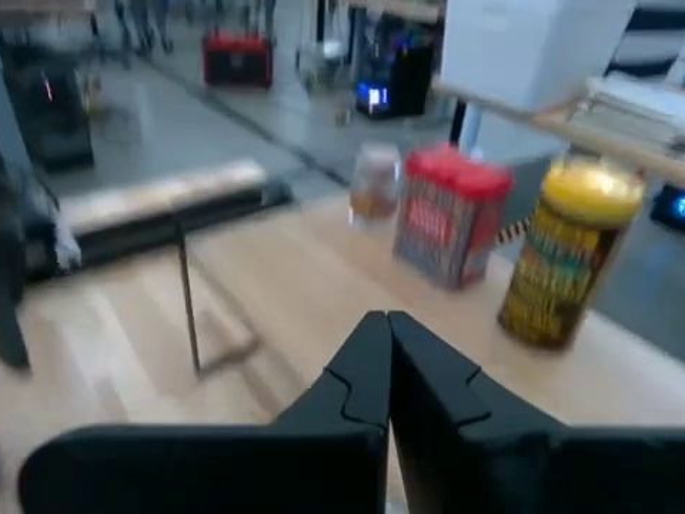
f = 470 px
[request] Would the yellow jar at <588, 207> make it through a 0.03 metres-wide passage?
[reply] Nope
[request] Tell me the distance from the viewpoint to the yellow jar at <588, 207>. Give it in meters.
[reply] About 0.230 metres
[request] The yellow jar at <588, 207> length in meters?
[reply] About 0.110 metres
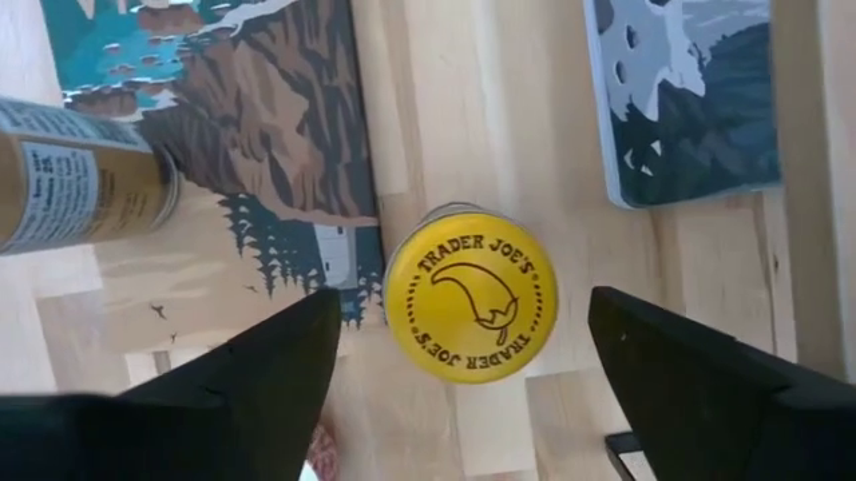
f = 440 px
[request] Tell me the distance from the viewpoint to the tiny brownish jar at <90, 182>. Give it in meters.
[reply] About 0.168 metres
